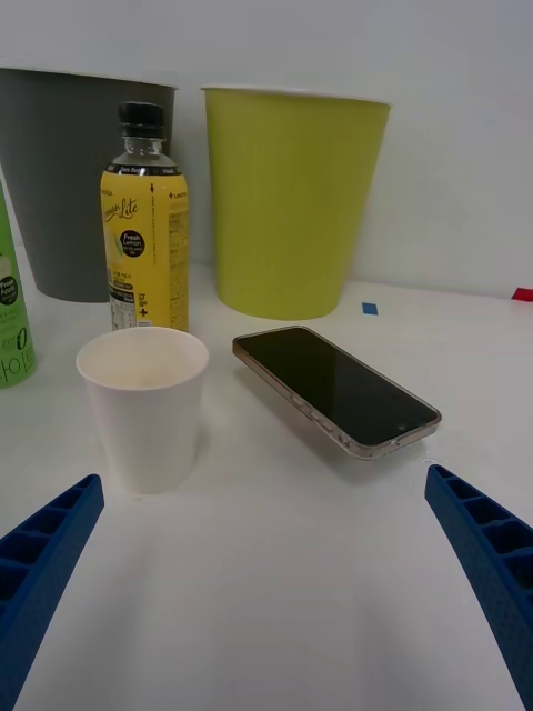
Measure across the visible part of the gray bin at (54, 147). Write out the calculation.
Physical size ≈ 22.5 cm
Opposite edges: (65, 299), (88, 77)
Size in the image = √((88 - 65)² + (299 - 77)²) = 223 px
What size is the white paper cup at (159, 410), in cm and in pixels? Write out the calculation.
Physical size ≈ 9.9 cm
Opposite edges: (132, 327), (182, 479)
Size in the image = √((182 - 132)² + (479 - 327)²) = 160 px
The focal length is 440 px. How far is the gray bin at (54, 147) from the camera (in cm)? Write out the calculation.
Distance = focal length × physical size / size in the image = 440 × 22.5 / 223 = 44.4 cm
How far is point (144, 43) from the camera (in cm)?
52.0
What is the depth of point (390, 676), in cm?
18.6
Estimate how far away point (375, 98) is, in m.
0.531
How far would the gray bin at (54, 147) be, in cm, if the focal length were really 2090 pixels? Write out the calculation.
Distance = focal length × physical size / size in the image = 2090 × 22.5 / 223 = 210.9 cm
